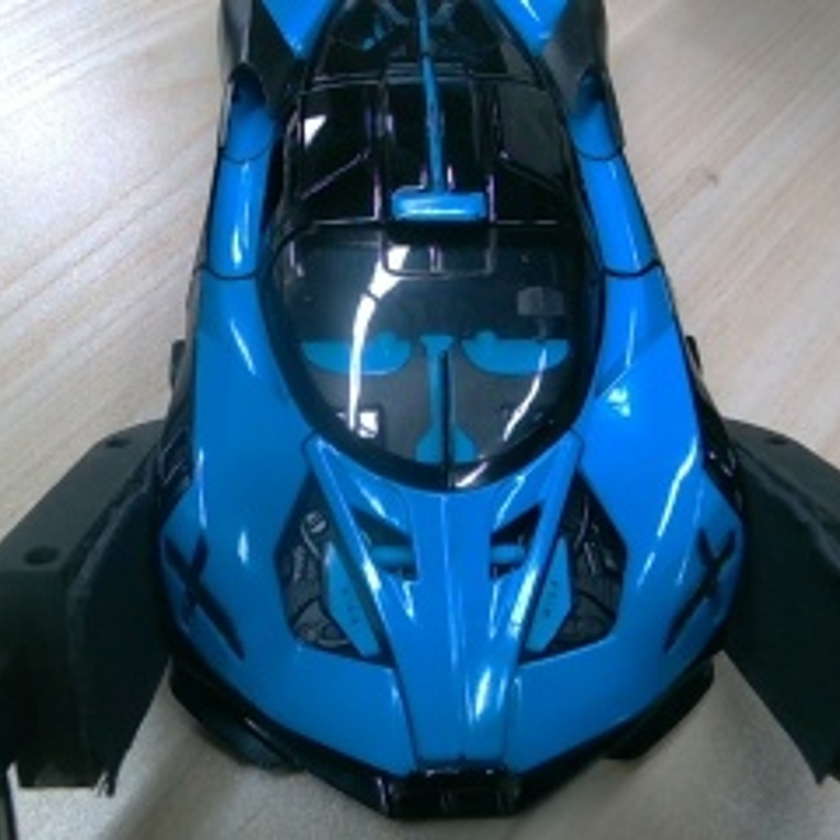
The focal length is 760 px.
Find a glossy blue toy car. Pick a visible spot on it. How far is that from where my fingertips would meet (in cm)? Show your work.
Where the fingertips would meet: pixel (429, 470), depth ≈ 11.4 cm
Glossy blue toy car: pixel (453, 537), depth ≈ 7.5 cm
Forward = object depth − fingertip depth = 7.5 − 11.4 = -3.9 cm
Right of the fingertips ≈ -0.1 cm
Down from the fingertips ≈ 0.4 cm
Total distance = √(forward² + right² + down²) = √((-3.9)² + (-0.1)² + 0.4²) = 3.9 cm
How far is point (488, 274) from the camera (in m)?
0.087
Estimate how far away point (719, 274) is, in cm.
13.4
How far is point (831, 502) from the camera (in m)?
0.071
